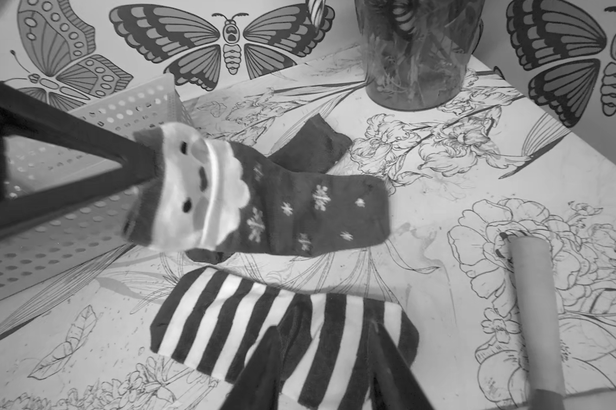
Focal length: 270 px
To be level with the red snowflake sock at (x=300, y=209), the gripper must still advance 0.174 meters.
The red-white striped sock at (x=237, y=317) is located 0.179 meters from the end effector's fingertips.
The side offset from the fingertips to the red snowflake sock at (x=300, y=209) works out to 0.026 meters to the left.
